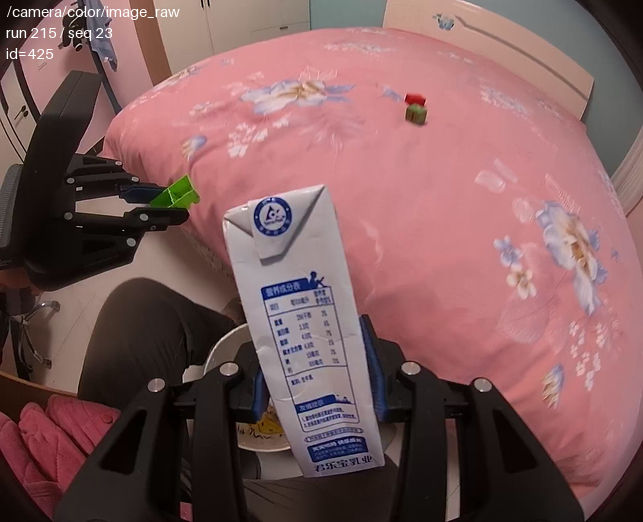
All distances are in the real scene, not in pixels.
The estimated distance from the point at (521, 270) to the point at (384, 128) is 28.8 cm.
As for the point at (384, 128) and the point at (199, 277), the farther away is the point at (199, 277).
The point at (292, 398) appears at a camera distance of 7.7 cm.
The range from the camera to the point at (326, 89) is 41.8 cm.
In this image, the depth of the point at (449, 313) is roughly 20.7 cm.
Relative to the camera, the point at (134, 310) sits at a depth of 29.6 cm.
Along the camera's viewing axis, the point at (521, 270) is 21.3 cm out.
